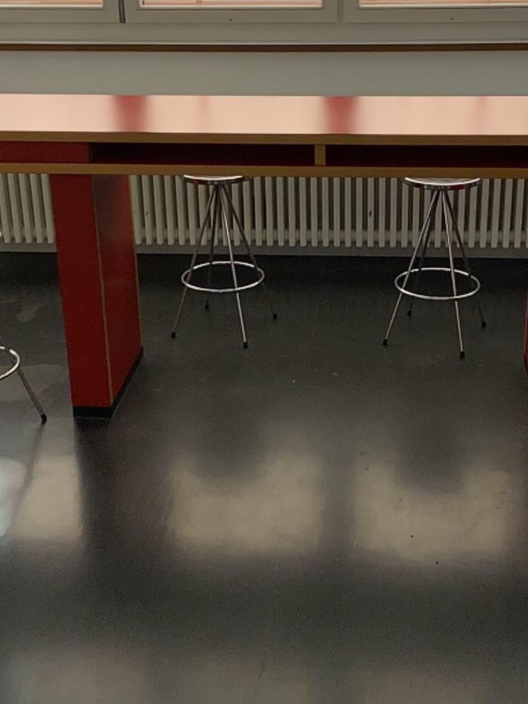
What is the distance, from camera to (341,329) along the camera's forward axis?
12.8ft

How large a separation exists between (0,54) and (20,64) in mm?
91

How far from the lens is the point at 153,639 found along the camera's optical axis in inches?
94.6

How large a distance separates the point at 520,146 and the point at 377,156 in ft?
1.24

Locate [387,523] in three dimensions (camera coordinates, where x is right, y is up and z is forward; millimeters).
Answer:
(313, -431, 2781)

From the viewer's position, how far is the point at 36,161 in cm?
298

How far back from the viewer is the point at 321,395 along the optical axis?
11.3 ft

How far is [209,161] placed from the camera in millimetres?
2943

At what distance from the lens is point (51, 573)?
2624mm

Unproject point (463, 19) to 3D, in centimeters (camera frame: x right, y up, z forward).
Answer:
(79, 132, 419)

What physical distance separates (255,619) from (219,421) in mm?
933

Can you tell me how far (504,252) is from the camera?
14.7 ft

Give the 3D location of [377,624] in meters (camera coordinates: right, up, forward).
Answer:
(0.25, -0.60, 2.43)

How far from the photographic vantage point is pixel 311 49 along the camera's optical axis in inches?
169

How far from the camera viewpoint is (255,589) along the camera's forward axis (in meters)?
2.56

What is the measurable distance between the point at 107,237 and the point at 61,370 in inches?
23.4
